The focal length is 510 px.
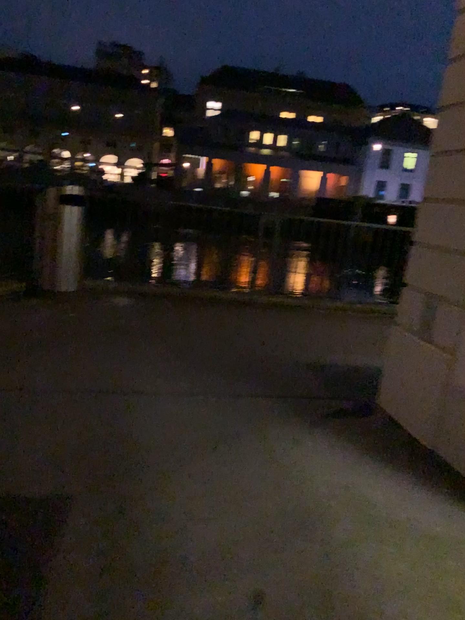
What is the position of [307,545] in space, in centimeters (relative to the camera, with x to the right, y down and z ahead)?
(30, 95, 201)

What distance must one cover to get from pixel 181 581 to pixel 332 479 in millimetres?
986

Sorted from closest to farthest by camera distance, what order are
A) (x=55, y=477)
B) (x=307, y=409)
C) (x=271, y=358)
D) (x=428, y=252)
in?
(x=55, y=477)
(x=428, y=252)
(x=307, y=409)
(x=271, y=358)

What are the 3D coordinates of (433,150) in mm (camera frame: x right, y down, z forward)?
(1201, -910, 3051)

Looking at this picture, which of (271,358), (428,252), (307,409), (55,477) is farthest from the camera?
(271,358)

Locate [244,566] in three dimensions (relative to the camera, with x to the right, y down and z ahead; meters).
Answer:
(0.05, 0.96, 1.87)

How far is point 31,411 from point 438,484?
222cm

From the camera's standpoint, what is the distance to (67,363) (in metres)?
3.66

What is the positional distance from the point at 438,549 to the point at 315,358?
2.38 metres

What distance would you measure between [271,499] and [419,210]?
1877 millimetres

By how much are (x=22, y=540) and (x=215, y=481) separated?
85 cm

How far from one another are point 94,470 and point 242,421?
956mm

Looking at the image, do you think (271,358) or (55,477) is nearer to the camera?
(55,477)

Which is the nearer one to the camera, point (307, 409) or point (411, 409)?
point (411, 409)

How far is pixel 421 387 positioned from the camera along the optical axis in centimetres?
303

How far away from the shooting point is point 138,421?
9.53 ft

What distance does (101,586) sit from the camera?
1.72m

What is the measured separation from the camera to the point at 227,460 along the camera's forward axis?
8.48ft

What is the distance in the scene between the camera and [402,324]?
3221mm

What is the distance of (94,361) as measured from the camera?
12.3 feet

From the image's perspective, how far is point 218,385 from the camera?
11.7 ft

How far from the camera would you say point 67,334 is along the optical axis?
4.31m
